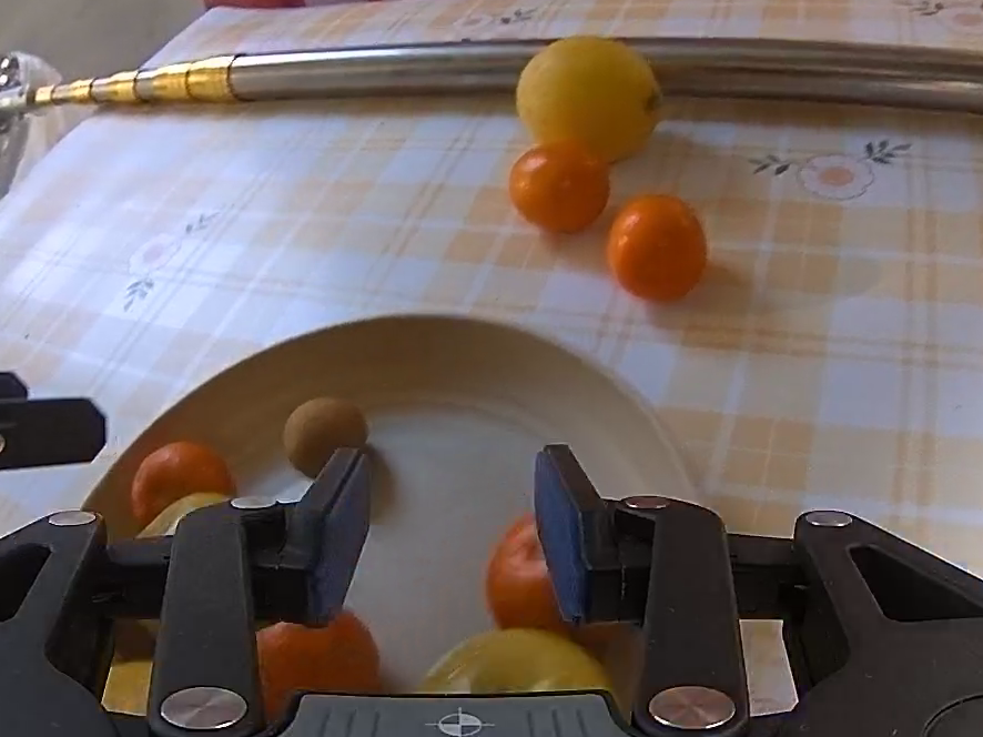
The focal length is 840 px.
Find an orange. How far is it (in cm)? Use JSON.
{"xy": [657, 249], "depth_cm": 27.1}
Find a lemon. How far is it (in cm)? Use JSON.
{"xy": [584, 88], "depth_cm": 32.5}
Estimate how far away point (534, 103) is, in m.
0.338
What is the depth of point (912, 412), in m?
0.222
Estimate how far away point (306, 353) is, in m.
0.281
